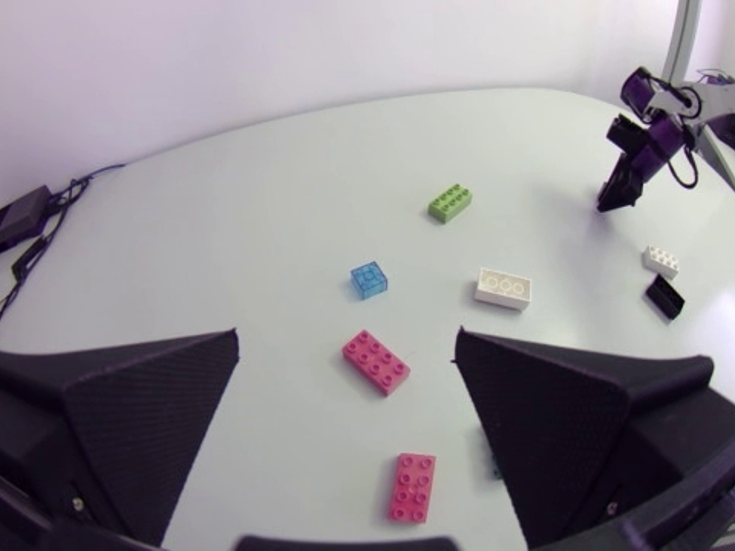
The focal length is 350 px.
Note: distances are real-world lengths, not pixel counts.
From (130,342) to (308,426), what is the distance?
24.8 cm

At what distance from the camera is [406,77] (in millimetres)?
679

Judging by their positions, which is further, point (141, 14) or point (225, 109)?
point (225, 109)

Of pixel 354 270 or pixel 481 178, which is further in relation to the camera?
pixel 481 178

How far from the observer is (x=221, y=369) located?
0.304 feet

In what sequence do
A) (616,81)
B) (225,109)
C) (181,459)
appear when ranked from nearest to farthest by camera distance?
(181,459) < (225,109) < (616,81)

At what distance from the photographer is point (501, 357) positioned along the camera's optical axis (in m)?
0.084

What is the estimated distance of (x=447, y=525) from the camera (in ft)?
0.800

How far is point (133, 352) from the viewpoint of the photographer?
2.40 inches

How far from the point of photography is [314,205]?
19.22 inches

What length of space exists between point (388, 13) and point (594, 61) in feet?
2.344

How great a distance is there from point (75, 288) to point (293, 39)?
590 mm

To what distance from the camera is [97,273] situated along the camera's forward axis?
1.379 ft

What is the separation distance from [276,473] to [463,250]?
33.3 cm

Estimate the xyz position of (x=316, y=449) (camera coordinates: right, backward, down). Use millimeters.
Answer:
(-45, -292, 162)

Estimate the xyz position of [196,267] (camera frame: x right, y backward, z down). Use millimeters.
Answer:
(-227, -424, -8)

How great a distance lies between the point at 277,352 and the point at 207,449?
5.06 inches

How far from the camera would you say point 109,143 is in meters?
0.552

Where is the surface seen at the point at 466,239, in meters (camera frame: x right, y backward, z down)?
(0.129, -0.441, -0.045)

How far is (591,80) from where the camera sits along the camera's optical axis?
31.78 inches

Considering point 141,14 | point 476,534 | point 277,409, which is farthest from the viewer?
point 141,14
